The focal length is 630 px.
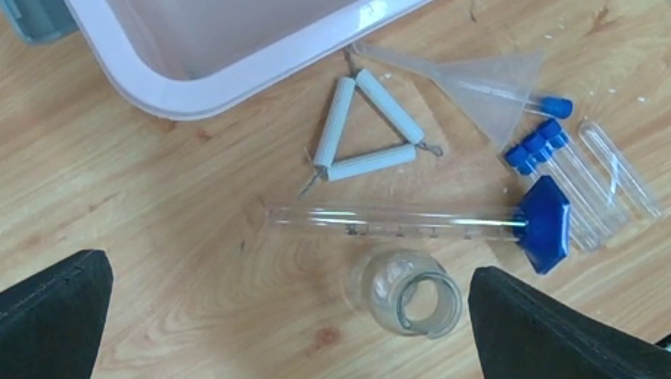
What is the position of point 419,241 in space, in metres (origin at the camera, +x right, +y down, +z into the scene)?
(0.050, 0.032, 0.389)

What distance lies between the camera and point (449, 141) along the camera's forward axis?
1.287ft

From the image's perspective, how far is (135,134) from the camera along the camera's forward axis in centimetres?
35.5

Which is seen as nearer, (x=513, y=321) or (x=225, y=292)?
(x=513, y=321)

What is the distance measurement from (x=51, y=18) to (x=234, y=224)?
0.561 ft

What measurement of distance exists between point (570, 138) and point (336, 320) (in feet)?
0.612

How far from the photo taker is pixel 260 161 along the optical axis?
370mm

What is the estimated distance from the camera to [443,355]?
396 millimetres

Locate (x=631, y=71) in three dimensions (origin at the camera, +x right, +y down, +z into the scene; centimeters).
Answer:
(18.8, -7.5, 41.5)

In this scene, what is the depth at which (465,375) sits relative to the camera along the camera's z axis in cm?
39.9

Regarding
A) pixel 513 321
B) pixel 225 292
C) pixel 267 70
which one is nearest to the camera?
pixel 513 321

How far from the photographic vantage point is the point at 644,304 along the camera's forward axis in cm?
42.2

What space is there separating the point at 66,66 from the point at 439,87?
22.0cm

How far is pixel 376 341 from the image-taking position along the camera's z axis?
1.270 ft

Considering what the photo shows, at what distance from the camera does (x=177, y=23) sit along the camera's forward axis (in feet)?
1.163

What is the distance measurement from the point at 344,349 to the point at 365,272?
63mm

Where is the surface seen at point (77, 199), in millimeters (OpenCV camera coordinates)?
(-148, 6, 349)

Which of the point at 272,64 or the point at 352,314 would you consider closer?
the point at 272,64

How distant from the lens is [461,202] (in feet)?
1.297

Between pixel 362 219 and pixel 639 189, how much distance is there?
0.186m

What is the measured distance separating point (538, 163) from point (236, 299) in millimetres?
205

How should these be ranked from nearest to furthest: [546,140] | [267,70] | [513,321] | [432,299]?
[513,321]
[267,70]
[432,299]
[546,140]

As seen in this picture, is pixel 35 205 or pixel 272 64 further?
pixel 35 205
